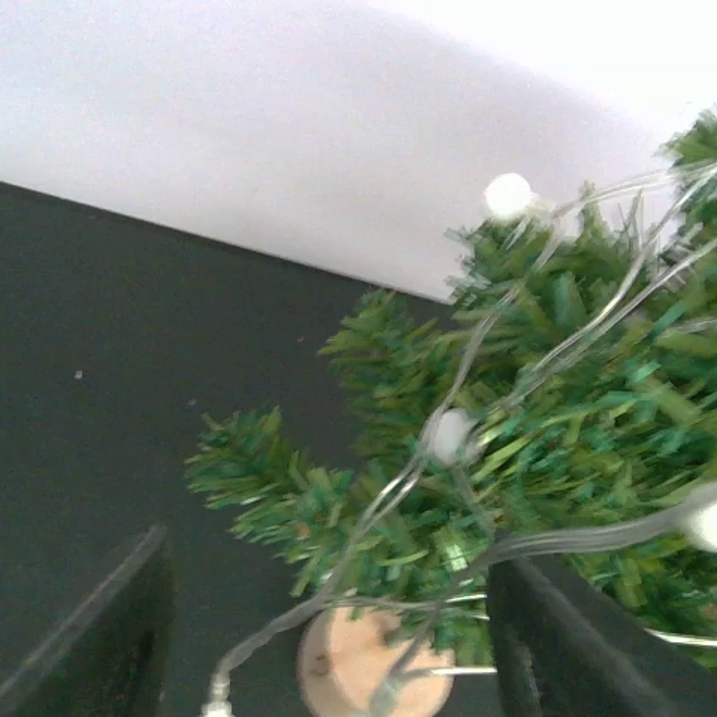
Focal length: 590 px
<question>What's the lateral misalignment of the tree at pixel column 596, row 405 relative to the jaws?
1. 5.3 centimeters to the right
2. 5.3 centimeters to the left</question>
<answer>1. 5.3 centimeters to the right</answer>
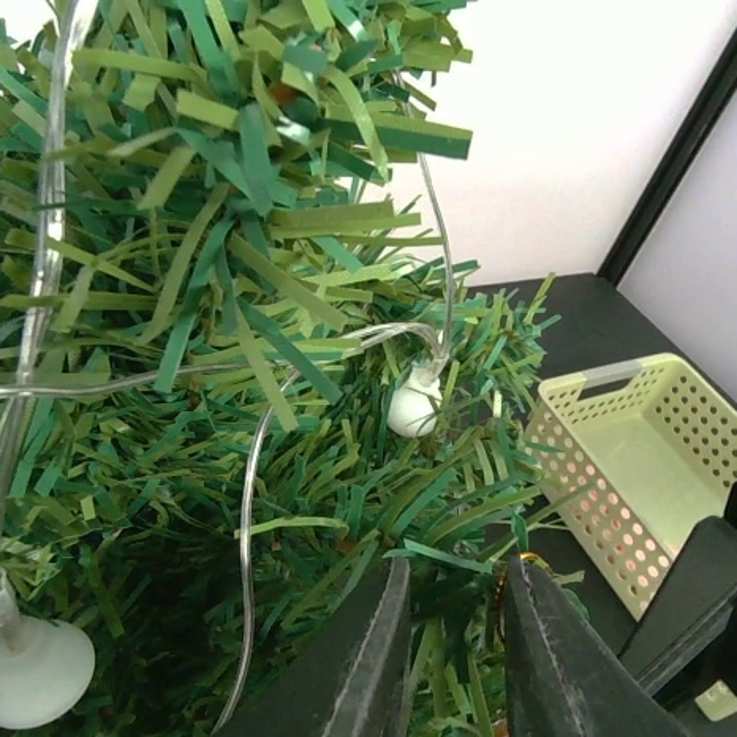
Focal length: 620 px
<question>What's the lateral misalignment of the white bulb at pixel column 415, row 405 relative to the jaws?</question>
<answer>1.1 centimeters to the left</answer>
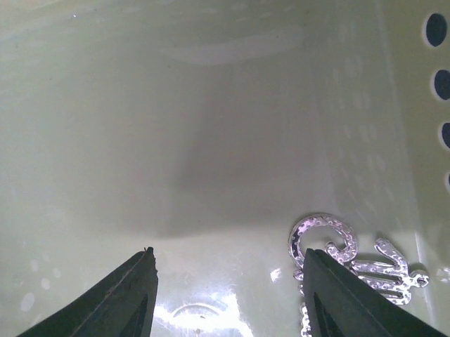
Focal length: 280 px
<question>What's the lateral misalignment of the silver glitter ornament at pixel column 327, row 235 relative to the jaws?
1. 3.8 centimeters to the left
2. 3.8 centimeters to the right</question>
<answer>2. 3.8 centimeters to the right</answer>
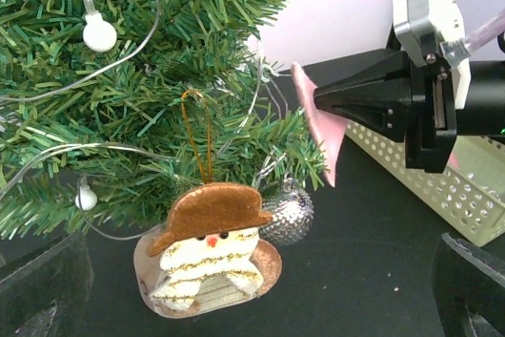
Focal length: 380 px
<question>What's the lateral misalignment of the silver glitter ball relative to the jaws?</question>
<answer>1.8 centimeters to the right</answer>
